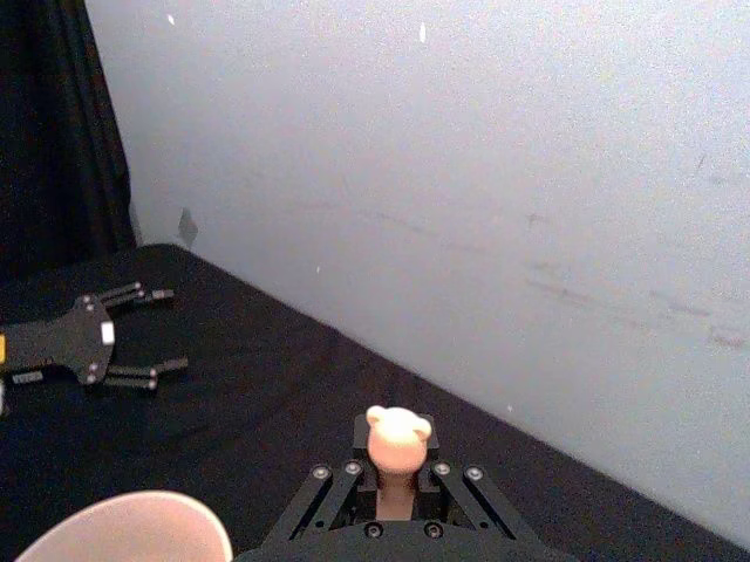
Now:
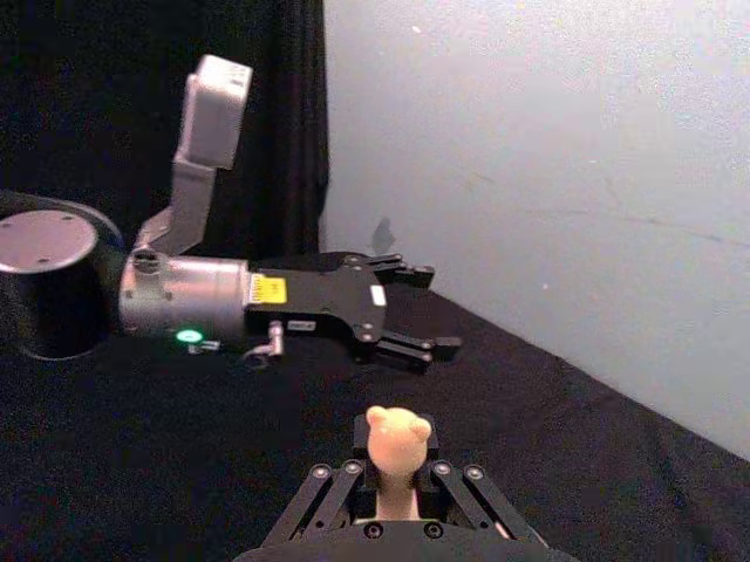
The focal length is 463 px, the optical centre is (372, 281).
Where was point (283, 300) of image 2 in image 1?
[2, 359]
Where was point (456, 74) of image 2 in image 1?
[214, 72]
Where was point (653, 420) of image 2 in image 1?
[398, 376]
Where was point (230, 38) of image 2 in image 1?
out of view
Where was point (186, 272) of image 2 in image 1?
out of view
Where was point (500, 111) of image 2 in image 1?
[256, 112]
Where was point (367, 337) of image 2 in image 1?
[91, 379]
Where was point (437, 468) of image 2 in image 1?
on the gripper
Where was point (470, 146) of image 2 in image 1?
[239, 143]
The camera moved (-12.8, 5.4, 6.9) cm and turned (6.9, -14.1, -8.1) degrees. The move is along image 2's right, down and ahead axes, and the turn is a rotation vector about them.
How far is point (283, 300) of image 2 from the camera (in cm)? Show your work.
Match in image 1: (2, 359)
Lens distortion: small
Without the rotation = (2, 359) rotated by (-6.9, 14.1, 8.1) degrees = (146, 363)
Shift in x = 146 - 283 = -137 px
Pixels from centre = 146 - 372 = -226 px
Depth = (focal length * move right - pixels from centre * move ahead) / shift = (463 * (-12.8) - (-226) * 6.9) / (-137) = (-5926.4 - (-1559.4)) / (-137) = -4367 / (-137) = 31.9 cm
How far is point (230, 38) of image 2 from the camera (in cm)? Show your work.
Match in image 1: out of view, so can't triangulate
Depth by eye ≈ 81.9 cm
